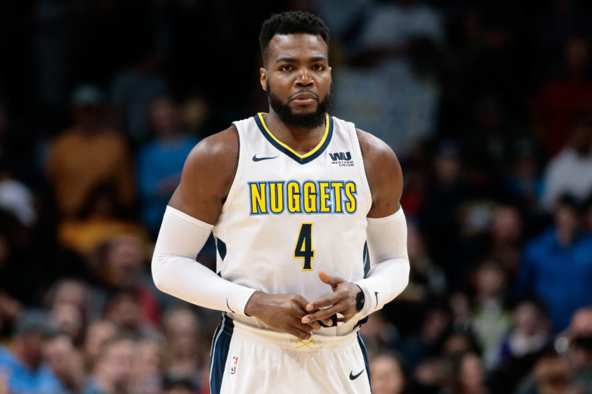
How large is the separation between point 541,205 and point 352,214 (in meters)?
13.0

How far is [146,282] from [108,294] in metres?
0.68

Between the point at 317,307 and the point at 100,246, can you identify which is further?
the point at 100,246

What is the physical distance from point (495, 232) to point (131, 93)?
17.0ft

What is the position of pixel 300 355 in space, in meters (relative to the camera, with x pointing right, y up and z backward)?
(0.02, -0.68, -9.03)

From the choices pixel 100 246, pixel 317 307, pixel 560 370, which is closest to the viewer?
pixel 317 307

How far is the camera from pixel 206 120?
23358 mm

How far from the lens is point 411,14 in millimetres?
23558

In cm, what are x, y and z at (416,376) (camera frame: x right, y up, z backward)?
(100, -149, -1752)

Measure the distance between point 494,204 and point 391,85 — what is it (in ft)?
7.51

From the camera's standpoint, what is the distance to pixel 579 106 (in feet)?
74.5

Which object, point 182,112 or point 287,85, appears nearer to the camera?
point 287,85

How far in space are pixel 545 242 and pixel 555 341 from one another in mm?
2434

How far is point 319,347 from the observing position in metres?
9.10

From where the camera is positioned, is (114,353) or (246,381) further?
(114,353)

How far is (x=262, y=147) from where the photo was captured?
9.14 m

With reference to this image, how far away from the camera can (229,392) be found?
29.7 feet

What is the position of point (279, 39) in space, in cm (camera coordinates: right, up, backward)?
(-7, 68, -908)

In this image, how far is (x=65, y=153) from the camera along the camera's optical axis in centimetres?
2248

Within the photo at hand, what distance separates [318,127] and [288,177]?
0.44 m

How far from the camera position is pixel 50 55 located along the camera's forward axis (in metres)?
24.3

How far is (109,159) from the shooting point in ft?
73.4

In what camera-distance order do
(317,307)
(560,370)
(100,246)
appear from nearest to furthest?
(317,307) → (560,370) → (100,246)
